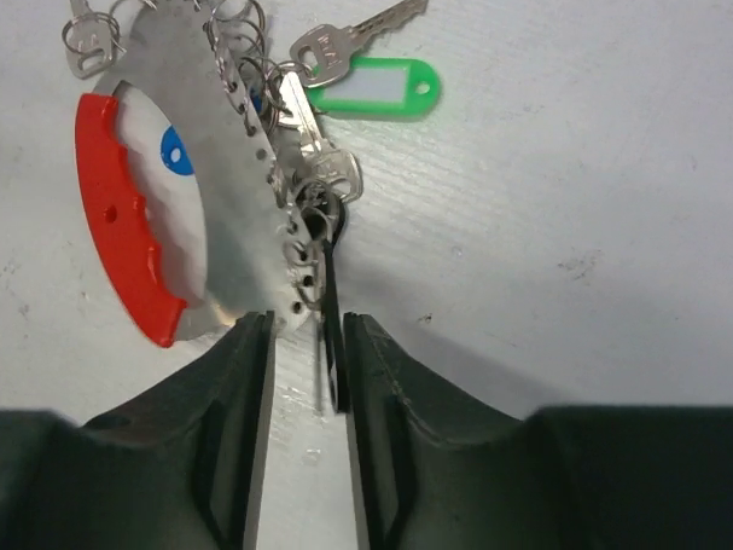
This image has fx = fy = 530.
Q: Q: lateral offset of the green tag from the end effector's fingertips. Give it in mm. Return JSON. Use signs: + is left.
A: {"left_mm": -30}
